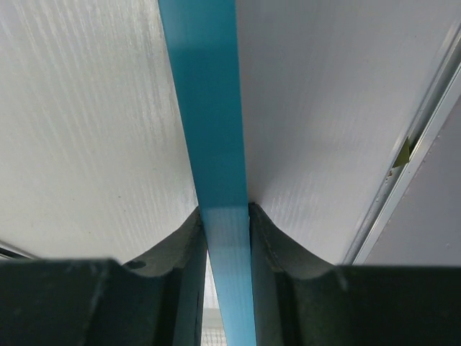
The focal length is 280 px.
Is the blue strip located at 199,27 left or right of the gripper, and by how much?
Left 8 mm.

